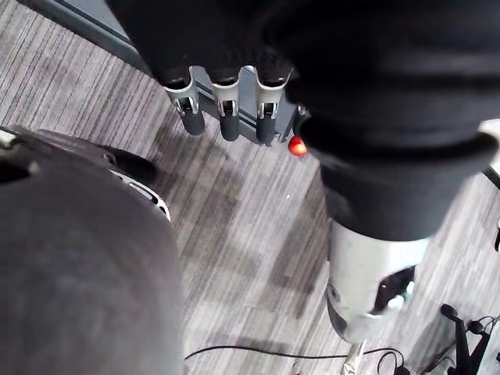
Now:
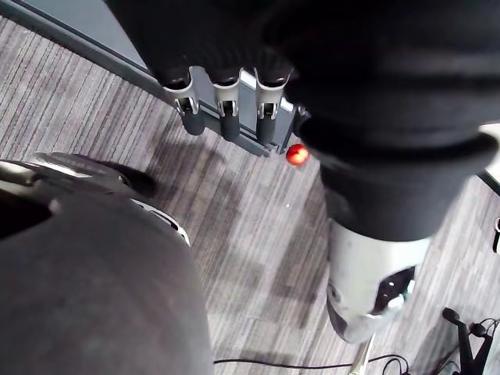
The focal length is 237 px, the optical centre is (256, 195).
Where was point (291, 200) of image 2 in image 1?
[291, 191]
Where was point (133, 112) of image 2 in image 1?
[135, 97]
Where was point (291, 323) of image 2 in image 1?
[287, 313]
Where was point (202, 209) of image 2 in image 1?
[202, 197]
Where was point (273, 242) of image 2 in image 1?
[273, 232]
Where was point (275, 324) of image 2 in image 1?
[272, 313]
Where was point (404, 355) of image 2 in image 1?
[400, 349]
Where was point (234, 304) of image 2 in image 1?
[232, 292]
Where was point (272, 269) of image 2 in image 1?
[271, 258]
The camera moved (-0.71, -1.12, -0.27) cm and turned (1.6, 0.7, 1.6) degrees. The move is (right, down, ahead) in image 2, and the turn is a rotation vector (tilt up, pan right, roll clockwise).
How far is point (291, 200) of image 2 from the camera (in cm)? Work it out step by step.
In image 1: (291, 191)
Lens distortion: small
Without the rotation = (291, 191) rotated by (-1.6, -0.7, -1.6) degrees = (288, 197)
Disparity in x = 288 - 291 = -3 px, too small to triangulate
Estimated depth ~ 71.1 cm
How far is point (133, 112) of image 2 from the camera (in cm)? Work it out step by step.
In image 1: (135, 97)
Lens distortion: small
Without the rotation = (135, 97) rotated by (-1.6, -0.7, -1.6) degrees = (130, 107)
Disparity in y = 107 - 112 = -5 px, too small to triangulate
Estimated depth ~ 54.2 cm
